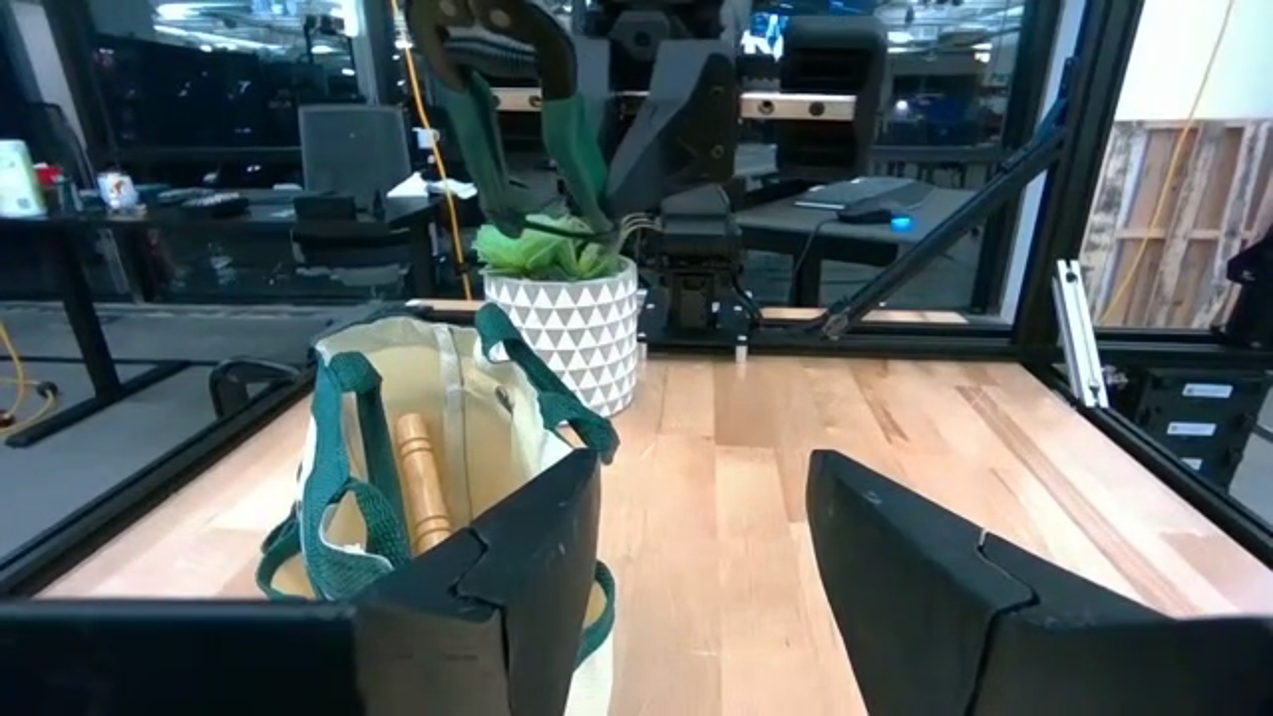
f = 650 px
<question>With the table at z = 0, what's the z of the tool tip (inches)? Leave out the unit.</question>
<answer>8.0</answer>
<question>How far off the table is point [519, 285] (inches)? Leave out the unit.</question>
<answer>4.8</answer>
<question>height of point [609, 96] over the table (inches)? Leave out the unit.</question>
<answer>10.3</answer>
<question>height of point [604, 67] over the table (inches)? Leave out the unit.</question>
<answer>10.8</answer>
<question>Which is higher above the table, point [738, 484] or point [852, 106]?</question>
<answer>point [852, 106]</answer>
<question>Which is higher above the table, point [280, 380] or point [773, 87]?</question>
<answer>point [773, 87]</answer>
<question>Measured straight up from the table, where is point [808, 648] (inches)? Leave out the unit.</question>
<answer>0.0</answer>
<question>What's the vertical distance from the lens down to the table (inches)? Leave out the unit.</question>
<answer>10.4</answer>
